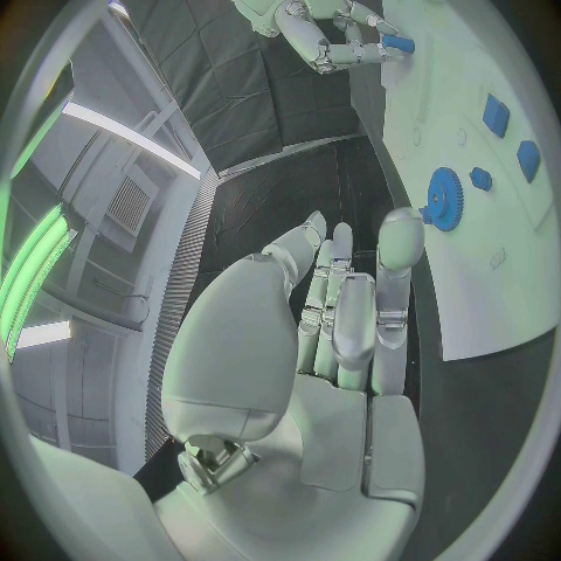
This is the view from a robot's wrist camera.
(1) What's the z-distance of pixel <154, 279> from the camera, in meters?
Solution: 1.21 m
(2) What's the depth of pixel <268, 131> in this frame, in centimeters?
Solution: 97 cm
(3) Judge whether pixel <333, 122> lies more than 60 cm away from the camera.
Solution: yes
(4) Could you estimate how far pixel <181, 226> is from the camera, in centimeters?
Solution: 133 cm
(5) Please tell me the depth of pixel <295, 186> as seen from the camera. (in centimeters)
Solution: 96 cm
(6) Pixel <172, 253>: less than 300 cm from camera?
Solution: yes
